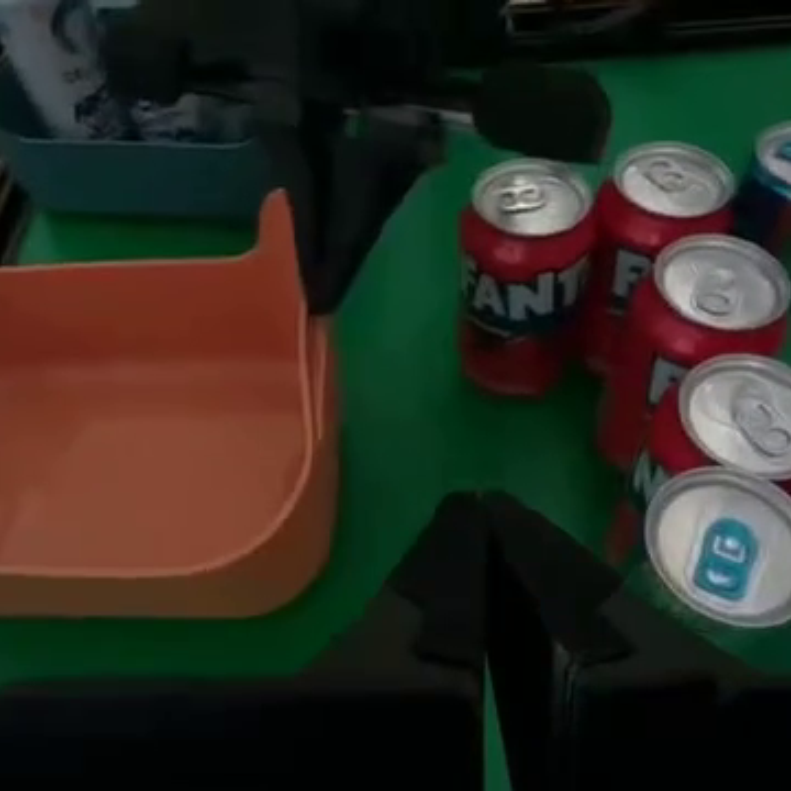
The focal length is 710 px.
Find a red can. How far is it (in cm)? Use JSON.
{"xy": [528, 220], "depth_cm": 31.7}
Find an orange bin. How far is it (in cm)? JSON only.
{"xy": [7, 440], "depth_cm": 40.4}
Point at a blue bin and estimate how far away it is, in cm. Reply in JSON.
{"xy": [104, 176], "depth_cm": 46.9}
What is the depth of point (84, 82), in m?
0.449
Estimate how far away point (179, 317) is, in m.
0.393
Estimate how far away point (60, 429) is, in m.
0.406
